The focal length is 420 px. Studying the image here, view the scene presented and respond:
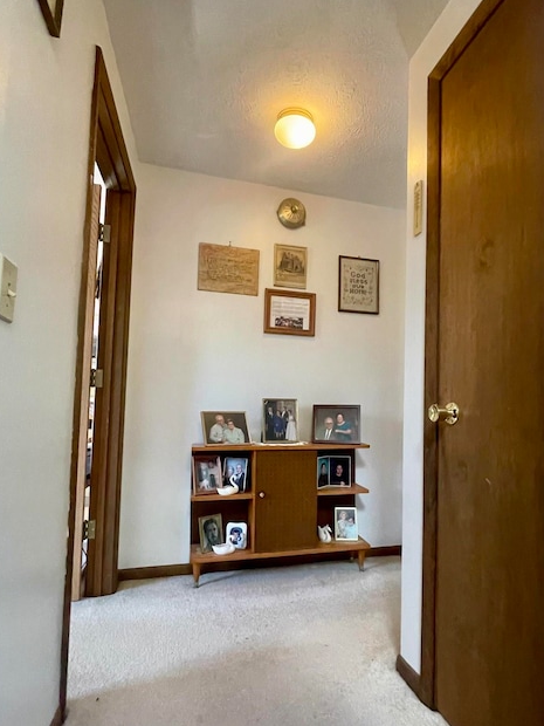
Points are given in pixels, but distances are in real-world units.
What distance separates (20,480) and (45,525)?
216 mm

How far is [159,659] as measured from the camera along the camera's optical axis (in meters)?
1.44

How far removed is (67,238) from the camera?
1189 mm

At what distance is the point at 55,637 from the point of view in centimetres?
112

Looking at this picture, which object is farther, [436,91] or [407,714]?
[436,91]

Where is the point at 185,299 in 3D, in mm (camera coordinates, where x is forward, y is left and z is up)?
(2442, 479, 350)

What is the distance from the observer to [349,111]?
77.0 inches

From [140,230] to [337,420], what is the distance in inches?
61.0

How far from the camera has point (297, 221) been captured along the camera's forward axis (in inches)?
102

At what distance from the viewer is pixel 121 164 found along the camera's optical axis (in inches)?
78.7

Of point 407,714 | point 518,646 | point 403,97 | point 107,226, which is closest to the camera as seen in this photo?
point 518,646

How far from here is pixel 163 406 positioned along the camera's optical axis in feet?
7.69

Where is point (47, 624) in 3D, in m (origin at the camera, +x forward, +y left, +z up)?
(1.05, 0.57, -0.67)

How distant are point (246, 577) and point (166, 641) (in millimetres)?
671

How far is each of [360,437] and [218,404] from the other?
2.97 ft

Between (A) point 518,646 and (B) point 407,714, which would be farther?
(B) point 407,714

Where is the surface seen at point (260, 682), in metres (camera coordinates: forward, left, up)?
(1.30, 0.04, -1.06)

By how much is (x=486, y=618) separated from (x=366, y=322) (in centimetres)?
192

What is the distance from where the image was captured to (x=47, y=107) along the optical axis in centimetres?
104

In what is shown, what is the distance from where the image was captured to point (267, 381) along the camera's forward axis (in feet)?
8.18

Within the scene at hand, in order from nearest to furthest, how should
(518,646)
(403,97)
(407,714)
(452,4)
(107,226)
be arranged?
1. (518,646)
2. (407,714)
3. (452,4)
4. (403,97)
5. (107,226)

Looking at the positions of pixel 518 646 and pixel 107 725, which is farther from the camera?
pixel 107 725

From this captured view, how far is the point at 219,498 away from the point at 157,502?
0.37m
